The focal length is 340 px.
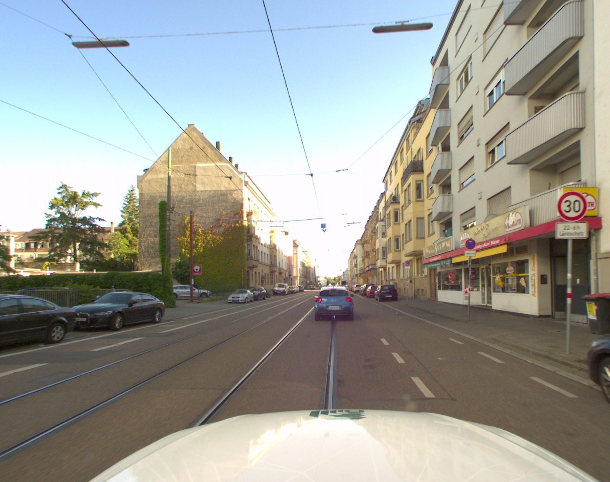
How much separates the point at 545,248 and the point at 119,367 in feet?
45.6

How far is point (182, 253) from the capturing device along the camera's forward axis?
4707cm

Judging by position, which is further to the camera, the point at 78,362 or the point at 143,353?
the point at 143,353

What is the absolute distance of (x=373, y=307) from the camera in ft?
74.2

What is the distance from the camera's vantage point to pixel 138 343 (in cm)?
997

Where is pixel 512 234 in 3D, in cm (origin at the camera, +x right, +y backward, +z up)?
(757, -1174, 24)

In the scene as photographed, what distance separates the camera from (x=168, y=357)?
24.8ft

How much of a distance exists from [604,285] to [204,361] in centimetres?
1075

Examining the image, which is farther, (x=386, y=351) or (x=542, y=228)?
(x=542, y=228)

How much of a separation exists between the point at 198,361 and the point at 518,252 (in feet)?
45.2

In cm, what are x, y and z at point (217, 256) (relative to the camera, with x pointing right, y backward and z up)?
(-1171, -4700, -231)

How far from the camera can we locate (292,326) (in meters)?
12.9

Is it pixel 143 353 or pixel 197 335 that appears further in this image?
pixel 197 335

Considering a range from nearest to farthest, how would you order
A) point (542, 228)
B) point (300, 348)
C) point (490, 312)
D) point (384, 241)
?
1. point (300, 348)
2. point (542, 228)
3. point (490, 312)
4. point (384, 241)

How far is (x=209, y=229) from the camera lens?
47779 mm

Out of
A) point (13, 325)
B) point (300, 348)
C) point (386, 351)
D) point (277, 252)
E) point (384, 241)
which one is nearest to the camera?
point (386, 351)

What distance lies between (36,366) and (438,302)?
75.2 feet

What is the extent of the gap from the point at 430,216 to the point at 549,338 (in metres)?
20.0

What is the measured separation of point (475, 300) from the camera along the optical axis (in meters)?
18.5

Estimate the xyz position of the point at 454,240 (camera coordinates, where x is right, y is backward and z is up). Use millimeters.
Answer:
(9598, -20764, 49)

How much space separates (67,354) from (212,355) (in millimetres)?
3758

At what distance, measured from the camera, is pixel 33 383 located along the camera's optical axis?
5.90 meters

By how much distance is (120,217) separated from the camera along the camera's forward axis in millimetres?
80540
